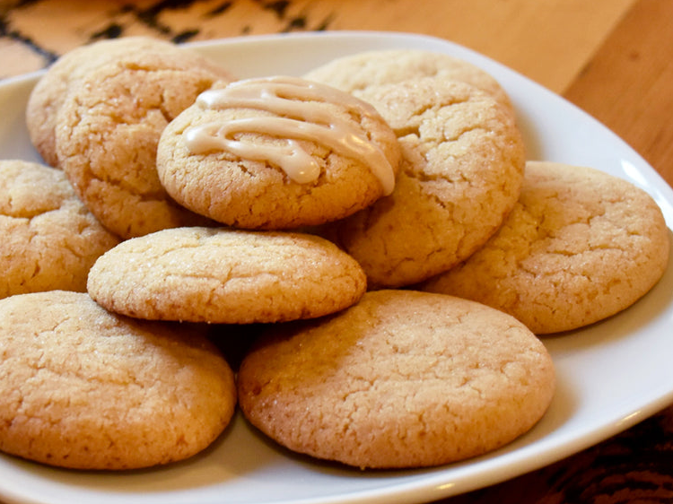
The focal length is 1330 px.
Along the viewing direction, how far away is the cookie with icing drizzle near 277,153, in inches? About 12.2in.
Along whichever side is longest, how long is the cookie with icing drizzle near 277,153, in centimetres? It measures roughly 5.7cm.
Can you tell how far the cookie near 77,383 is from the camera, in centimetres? Maybe 28.7cm.
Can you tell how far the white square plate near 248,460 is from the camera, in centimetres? I'd say 29.1cm.
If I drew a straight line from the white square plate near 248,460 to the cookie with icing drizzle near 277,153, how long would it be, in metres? About 0.070m apart.
